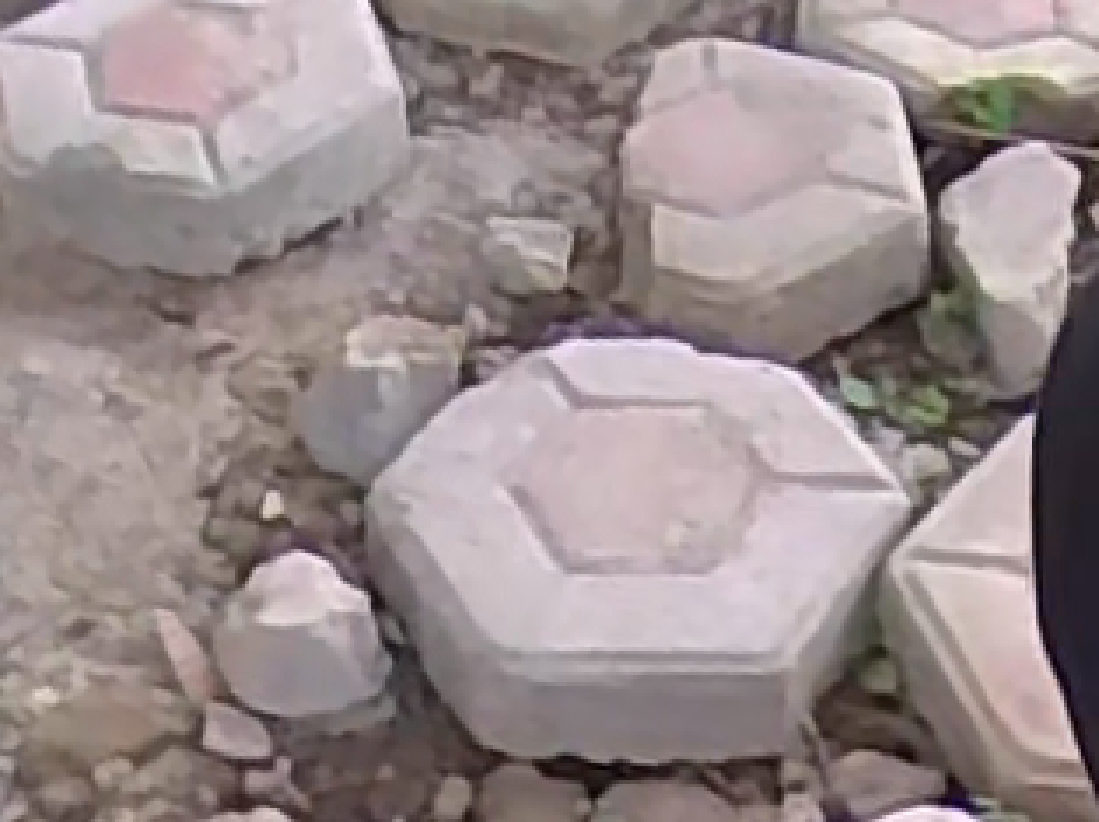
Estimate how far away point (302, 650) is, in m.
0.82
